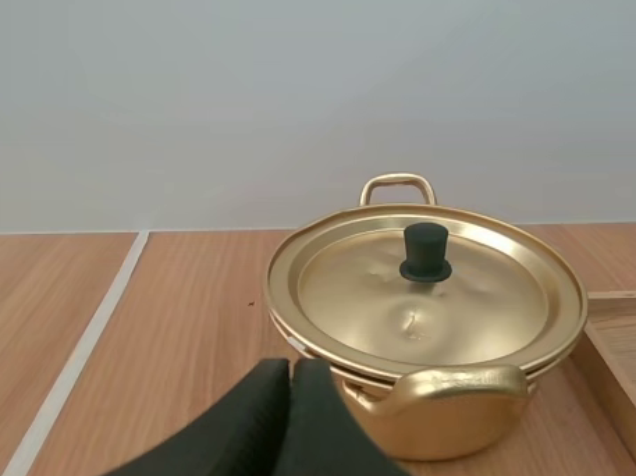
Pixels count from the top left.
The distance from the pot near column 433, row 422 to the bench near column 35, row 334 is 11.6 in.
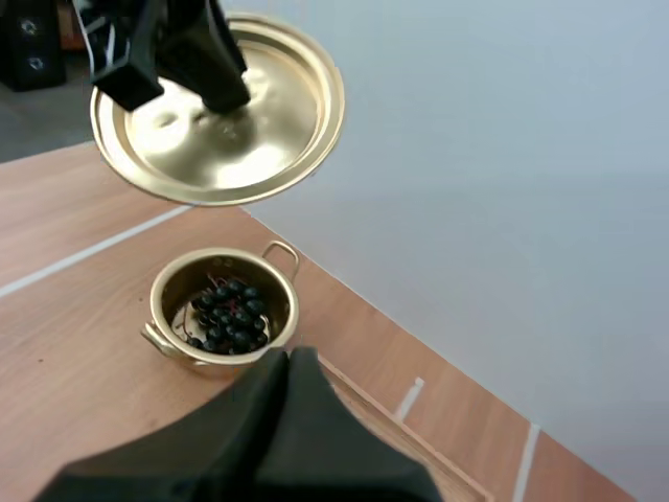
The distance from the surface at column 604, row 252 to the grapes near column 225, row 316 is 15.9 in.
